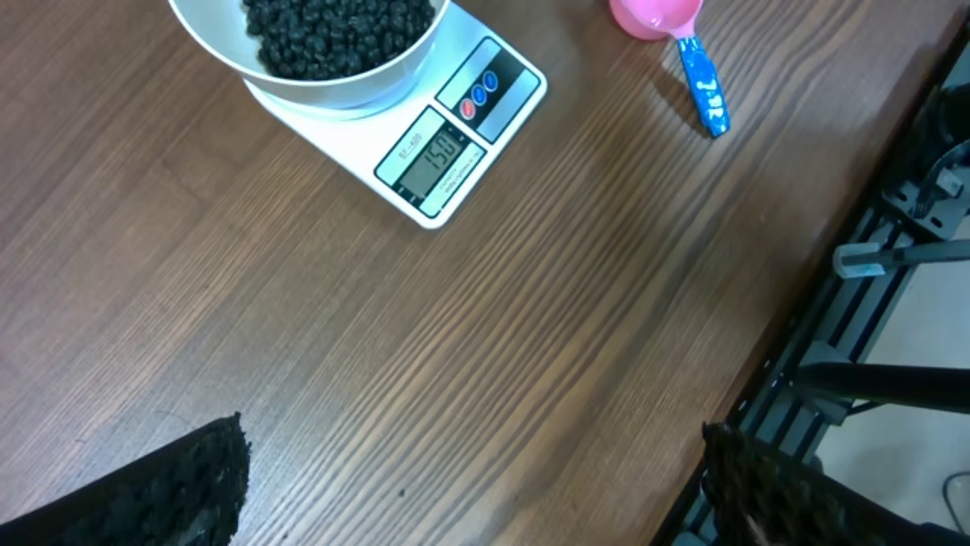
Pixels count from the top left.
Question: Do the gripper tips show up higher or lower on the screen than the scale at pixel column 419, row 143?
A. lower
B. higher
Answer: A

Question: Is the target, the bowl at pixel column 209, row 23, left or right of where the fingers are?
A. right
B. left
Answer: B

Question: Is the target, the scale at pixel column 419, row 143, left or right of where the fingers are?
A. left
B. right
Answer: A

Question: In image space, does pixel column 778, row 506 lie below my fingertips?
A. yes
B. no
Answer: A

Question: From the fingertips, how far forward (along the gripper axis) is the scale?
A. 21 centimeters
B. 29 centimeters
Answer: B

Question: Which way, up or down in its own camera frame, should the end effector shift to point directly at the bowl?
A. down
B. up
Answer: B

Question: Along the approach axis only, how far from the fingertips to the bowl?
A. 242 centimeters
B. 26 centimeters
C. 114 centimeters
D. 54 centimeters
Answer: B

